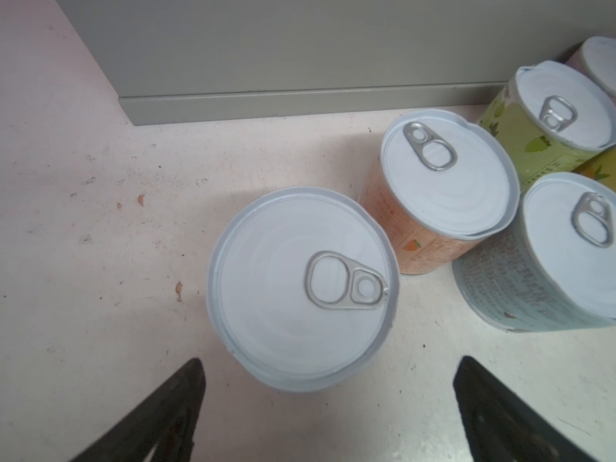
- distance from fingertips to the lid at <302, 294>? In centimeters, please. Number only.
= 2.9
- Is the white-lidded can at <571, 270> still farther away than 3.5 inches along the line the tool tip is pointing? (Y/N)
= N
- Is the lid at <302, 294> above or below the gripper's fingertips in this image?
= above
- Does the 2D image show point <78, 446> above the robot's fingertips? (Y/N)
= N
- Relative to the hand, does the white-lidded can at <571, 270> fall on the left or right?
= right
